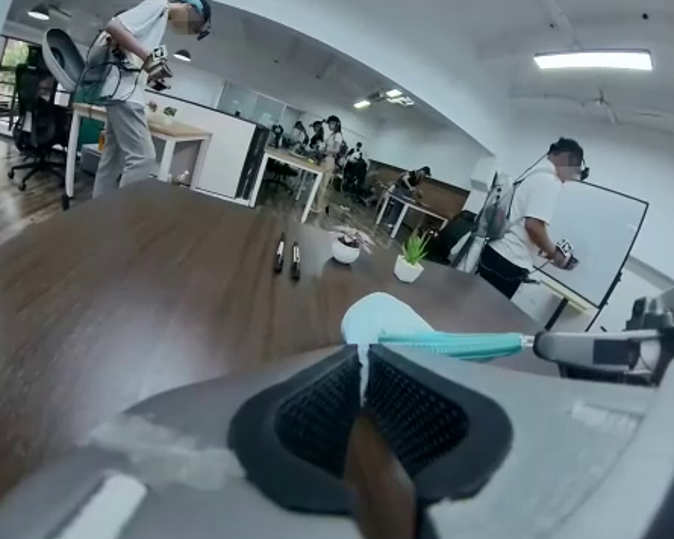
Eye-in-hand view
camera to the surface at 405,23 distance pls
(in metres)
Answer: 1.69
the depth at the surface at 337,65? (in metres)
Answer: 3.59
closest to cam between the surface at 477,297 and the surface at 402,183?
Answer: surface at 477,297
